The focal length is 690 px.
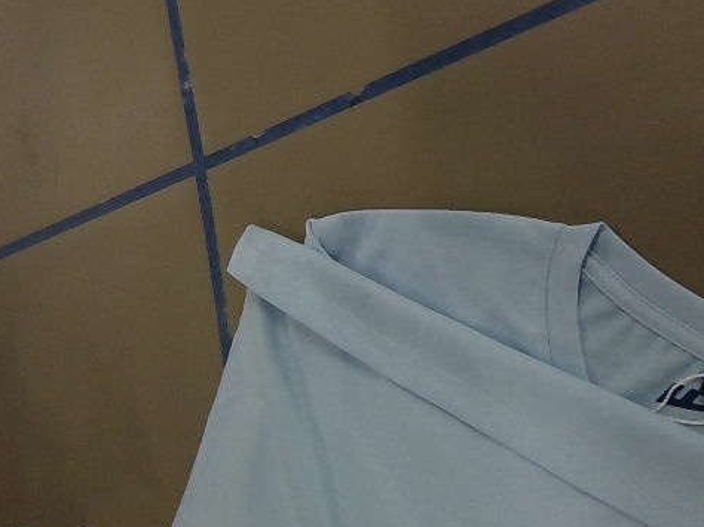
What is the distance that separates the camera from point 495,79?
377mm

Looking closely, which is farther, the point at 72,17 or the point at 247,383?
the point at 72,17

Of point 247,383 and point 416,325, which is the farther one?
point 247,383

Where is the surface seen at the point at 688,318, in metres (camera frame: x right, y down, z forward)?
(0.159, 0.026, 0.315)

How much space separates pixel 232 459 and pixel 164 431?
0.064 metres

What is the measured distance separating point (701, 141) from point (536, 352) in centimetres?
13.1

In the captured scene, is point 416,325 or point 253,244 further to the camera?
point 253,244

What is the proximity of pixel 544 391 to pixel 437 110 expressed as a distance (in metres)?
0.168

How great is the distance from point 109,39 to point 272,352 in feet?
0.949

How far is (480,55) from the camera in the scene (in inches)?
15.07

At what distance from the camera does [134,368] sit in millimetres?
502

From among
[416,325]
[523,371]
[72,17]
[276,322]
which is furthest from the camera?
[72,17]

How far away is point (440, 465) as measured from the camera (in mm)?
372

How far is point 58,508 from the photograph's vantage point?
20.89 inches

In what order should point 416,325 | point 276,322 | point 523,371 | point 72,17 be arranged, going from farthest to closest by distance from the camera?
point 72,17 → point 276,322 → point 416,325 → point 523,371

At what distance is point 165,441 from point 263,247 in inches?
6.10

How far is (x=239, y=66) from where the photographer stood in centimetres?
47.5

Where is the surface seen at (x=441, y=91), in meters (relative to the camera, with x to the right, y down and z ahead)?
(0.052, -0.099, 0.393)

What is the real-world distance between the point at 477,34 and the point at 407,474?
250mm

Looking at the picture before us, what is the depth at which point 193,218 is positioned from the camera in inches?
19.08

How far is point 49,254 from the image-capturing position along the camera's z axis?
56.2cm

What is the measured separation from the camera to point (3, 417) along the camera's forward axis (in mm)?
574

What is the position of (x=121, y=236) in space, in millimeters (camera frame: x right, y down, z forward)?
(-170, -20, 521)
